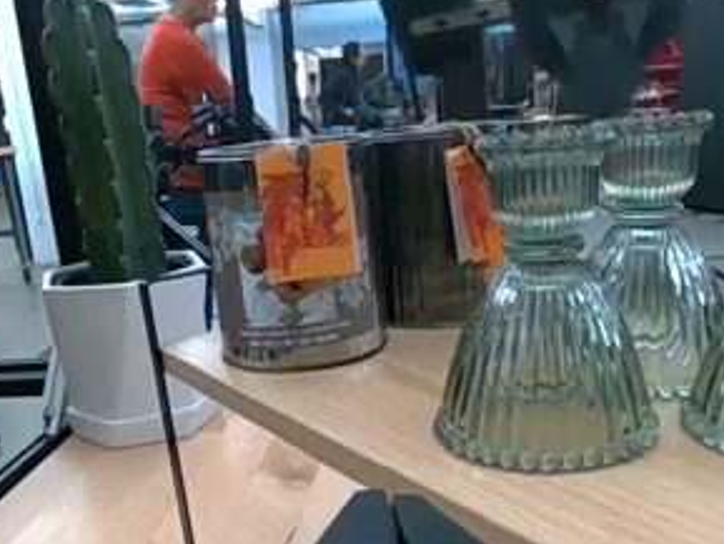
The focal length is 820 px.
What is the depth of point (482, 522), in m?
0.215
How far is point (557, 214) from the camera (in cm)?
24.2
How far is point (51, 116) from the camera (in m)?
0.685
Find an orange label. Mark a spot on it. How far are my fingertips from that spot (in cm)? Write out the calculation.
Where the fingertips would meet: pixel (400, 535), depth ≈ 10.9 cm
Orange label: pixel (304, 174), depth ≈ 31.3 cm
Ahead = object depth - fingertip depth = 31.3 - 10.9 = 20.4 cm
Right of the fingertips ≈ -1.7 cm
Down from the fingertips ≈ -10.4 cm
Distance = √(ahead² + right² + down²) = √(20.4² + (-1.7)² + (-10.4)²) = 23.0 cm
